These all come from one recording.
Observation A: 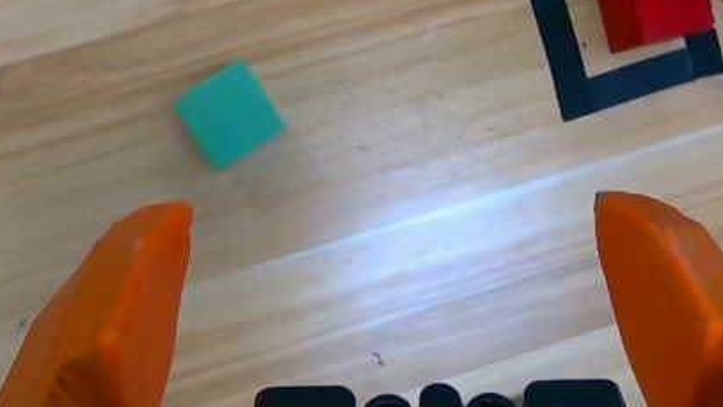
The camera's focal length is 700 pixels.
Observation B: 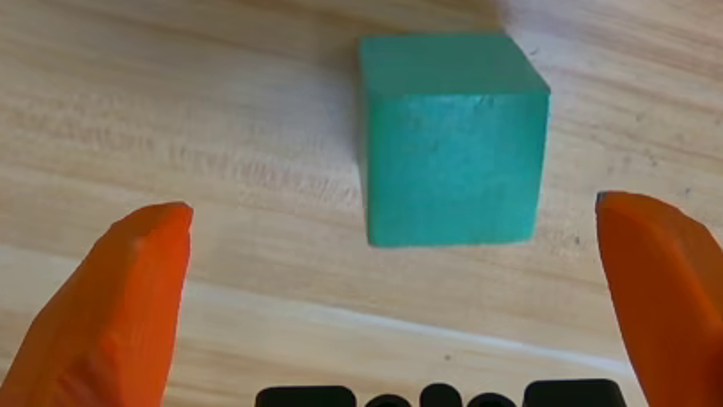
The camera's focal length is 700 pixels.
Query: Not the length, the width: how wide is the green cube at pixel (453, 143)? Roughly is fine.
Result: 0.04 meters.
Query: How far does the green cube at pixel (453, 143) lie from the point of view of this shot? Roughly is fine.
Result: 0.16 meters.
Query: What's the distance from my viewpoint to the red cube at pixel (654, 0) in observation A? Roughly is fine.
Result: 0.35 meters.
